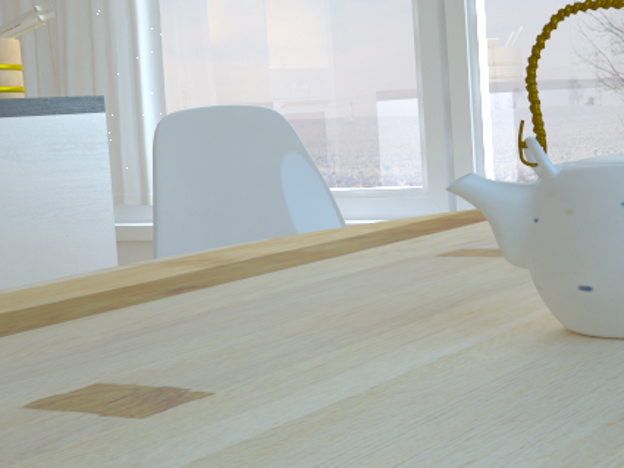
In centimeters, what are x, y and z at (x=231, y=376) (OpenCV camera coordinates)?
(-5, 8, 77)

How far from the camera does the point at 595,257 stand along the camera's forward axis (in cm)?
77

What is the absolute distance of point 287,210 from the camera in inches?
86.4

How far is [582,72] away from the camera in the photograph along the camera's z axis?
3556 mm

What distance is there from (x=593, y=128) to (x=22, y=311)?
268 centimetres

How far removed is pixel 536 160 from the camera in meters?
0.81

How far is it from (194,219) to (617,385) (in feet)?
4.80

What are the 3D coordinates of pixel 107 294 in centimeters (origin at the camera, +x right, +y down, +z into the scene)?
(-18, 5, 118)

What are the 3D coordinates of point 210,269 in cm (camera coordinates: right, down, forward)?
(-10, 4, 132)

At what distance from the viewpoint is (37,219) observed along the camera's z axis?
2862mm

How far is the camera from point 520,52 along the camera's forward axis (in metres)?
3.65

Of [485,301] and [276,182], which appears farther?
[276,182]

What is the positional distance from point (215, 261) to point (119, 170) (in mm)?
2910

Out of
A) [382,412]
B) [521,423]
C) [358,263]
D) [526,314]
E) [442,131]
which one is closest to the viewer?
[521,423]

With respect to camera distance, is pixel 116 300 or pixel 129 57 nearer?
pixel 116 300

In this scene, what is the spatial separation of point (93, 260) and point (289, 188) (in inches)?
36.9

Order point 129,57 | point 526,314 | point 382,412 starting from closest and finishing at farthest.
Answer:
point 382,412
point 526,314
point 129,57

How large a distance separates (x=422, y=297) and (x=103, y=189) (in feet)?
6.86

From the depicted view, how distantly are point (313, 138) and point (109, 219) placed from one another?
1.16 meters

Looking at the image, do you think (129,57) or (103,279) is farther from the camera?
(129,57)

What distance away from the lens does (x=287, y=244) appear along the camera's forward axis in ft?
5.00

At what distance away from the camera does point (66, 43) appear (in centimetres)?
430

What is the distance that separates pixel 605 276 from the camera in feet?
2.52
